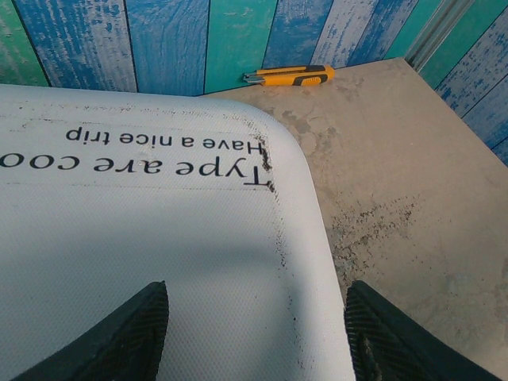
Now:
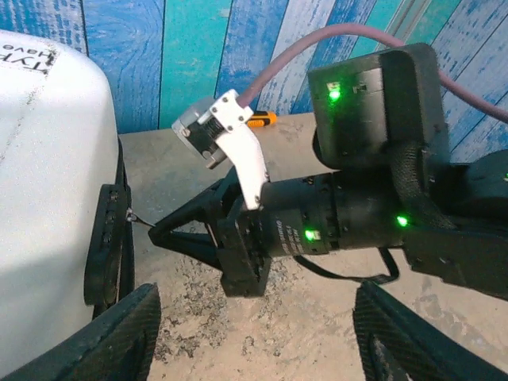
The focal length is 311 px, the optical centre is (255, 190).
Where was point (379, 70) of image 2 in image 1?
moved
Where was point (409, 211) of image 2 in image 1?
moved
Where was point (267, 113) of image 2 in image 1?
[324, 68]
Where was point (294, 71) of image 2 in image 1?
[358, 13]
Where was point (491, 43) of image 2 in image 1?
out of view
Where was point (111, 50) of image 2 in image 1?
[152, 5]
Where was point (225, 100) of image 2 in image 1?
moved
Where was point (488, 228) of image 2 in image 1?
out of view
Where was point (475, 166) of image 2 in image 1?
moved
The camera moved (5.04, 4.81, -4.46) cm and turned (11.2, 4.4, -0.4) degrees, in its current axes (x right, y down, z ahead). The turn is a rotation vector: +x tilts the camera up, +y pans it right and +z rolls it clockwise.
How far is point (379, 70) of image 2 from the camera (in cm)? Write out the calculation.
Match in image 1: it moved, so can't triangulate
Depth by eye ≈ 16.1 cm
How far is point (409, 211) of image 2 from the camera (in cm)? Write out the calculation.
Match in image 1: it moved, so can't triangulate
Depth by eye ≈ 16.6 cm
